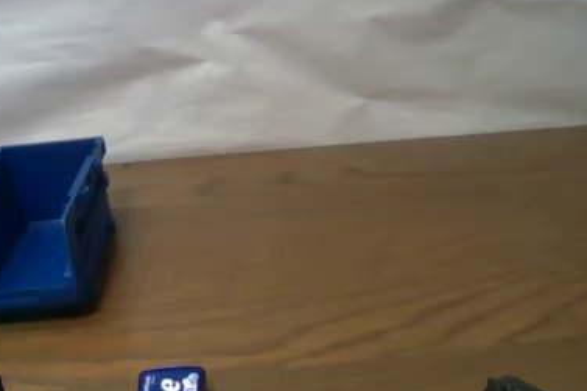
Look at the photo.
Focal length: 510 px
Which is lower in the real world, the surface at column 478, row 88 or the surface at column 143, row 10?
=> The surface at column 478, row 88 is lower.
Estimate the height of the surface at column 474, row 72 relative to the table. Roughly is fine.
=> Its height is 81 mm.
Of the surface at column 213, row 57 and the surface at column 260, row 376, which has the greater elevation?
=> It's the surface at column 213, row 57.
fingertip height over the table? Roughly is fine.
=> The tips are 168 mm up.
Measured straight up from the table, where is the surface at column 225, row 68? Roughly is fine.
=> Its height is 107 mm.
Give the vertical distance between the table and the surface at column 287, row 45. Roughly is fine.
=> Its height is 127 mm.
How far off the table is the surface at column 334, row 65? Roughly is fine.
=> It's 102 mm up.
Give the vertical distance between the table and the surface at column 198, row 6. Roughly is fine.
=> It's 174 mm up.
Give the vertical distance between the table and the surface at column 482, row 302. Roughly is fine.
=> It's 0 mm up.
